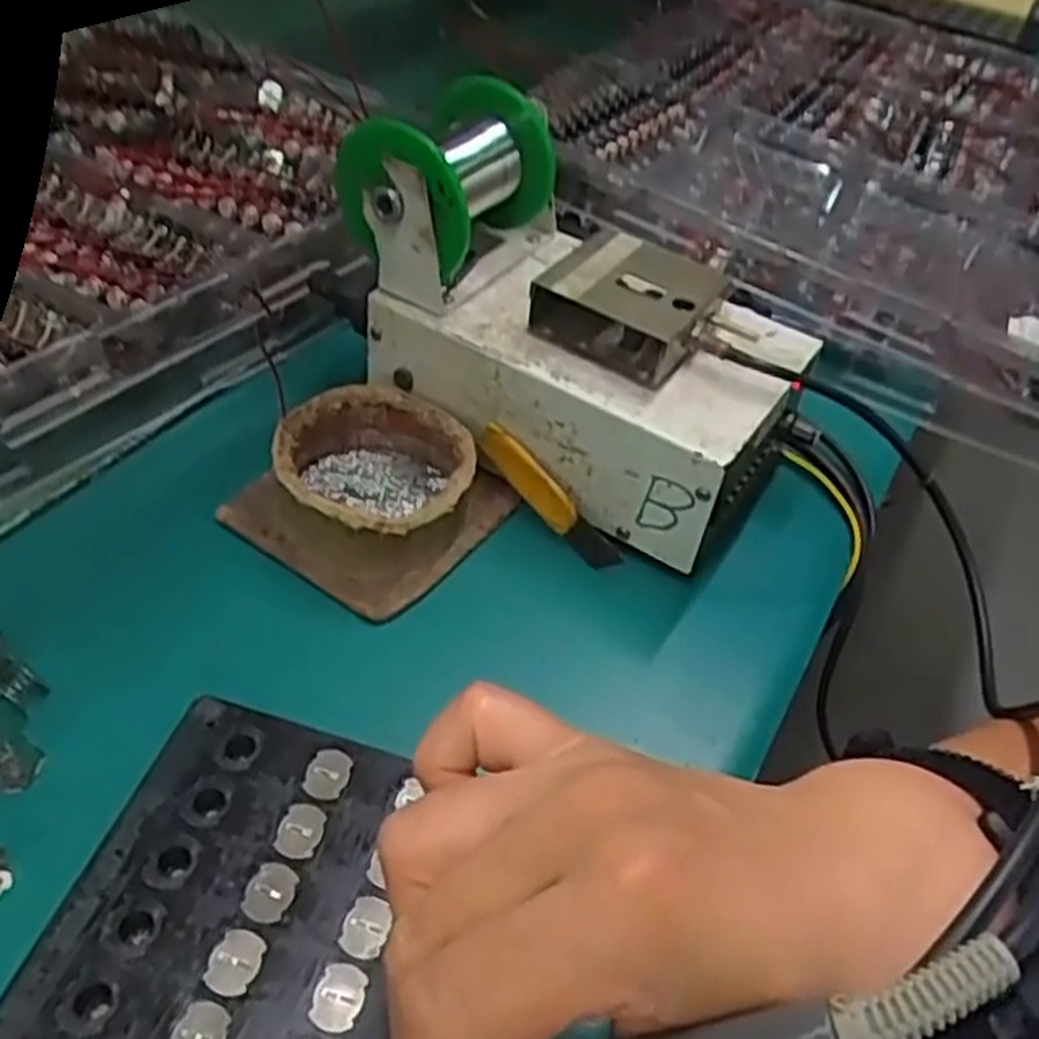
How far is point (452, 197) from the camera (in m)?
0.394
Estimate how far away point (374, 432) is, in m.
0.389
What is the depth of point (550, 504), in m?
0.412
